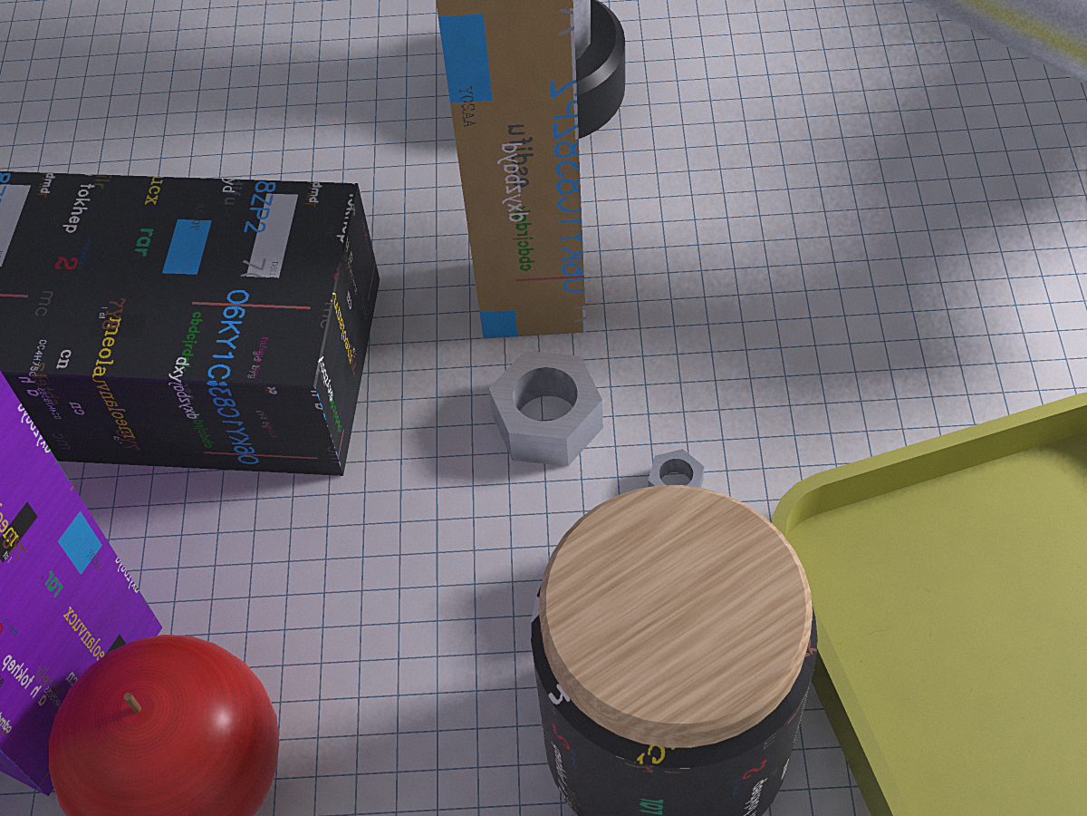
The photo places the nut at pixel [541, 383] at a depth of 58.1 centimeters.
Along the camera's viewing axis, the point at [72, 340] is 53.8 centimeters out.
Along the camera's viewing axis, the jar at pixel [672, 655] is 40.7 centimeters out.
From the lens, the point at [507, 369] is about 57.2 centimeters away.
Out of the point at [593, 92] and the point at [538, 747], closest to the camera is the point at [538, 747].
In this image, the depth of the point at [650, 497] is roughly 43.5 centimeters.
